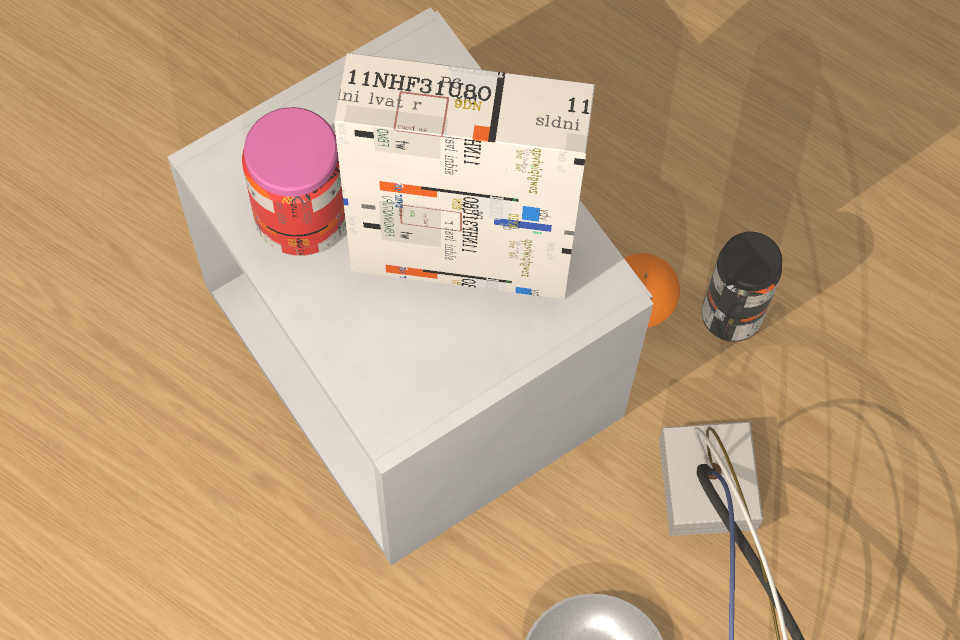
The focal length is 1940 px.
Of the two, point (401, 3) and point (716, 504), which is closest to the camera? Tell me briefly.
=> Point (716, 504) is nearer.
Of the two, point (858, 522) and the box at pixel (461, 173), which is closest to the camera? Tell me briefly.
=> The box at pixel (461, 173) is nearer.
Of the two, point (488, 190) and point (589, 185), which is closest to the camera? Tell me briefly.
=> Point (488, 190) is nearer.
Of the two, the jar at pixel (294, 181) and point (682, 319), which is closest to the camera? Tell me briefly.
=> The jar at pixel (294, 181) is nearer.
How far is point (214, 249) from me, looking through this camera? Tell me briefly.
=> It's roughly 1.95 m from the lens.
